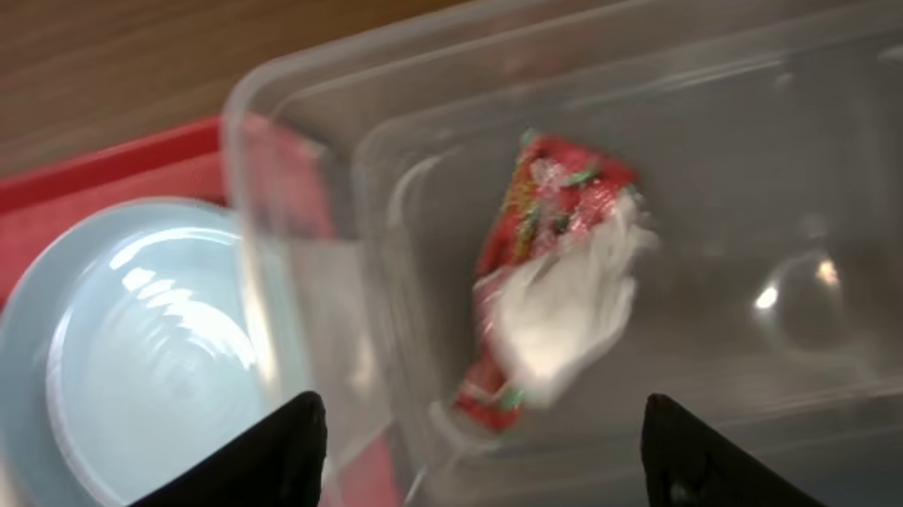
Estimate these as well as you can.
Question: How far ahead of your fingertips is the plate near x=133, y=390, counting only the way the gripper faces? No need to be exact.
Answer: approximately 13 centimetres

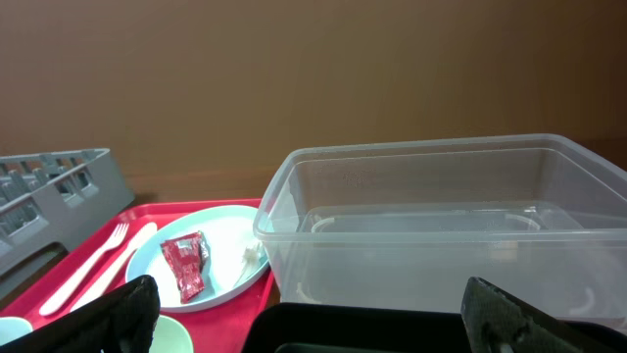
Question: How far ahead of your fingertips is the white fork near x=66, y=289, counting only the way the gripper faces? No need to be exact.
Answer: approximately 21 centimetres

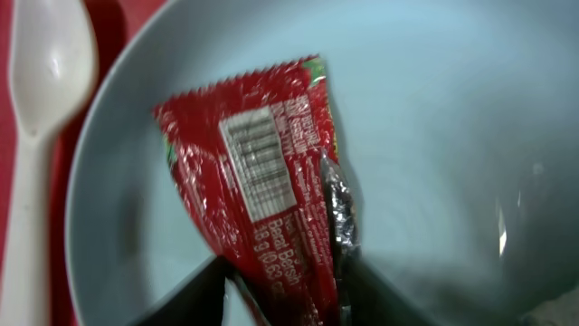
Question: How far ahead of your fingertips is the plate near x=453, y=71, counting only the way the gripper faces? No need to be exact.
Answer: approximately 2 centimetres

